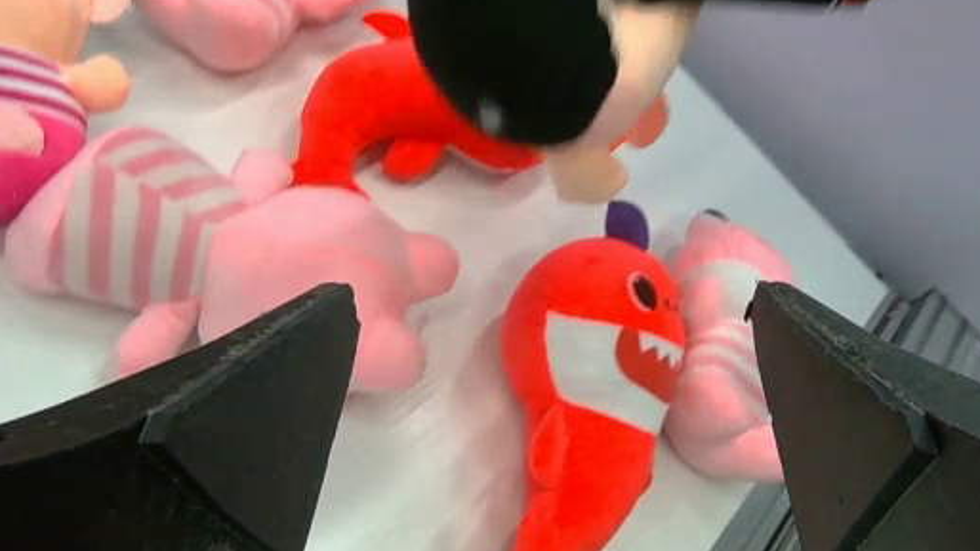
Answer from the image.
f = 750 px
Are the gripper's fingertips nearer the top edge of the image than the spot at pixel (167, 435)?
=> Yes.
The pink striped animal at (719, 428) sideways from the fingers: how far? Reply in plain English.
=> Taken left-right from the claw, the pink striped animal at (719, 428) is located 8.7 centimetres to the right.
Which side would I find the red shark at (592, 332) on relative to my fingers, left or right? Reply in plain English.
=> Relative to the end effector, the red shark at (592, 332) falls on the right.
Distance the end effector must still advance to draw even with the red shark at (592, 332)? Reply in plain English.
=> The gripper's remaining advance to be level with the red shark at (592, 332) is 12.1 centimetres.
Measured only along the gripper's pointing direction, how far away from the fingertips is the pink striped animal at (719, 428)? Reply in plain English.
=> Looking down the gripper's axis, the fingertips are behind the pink striped animal at (719, 428) by 9.7 centimetres.
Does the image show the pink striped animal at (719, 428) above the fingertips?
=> No.
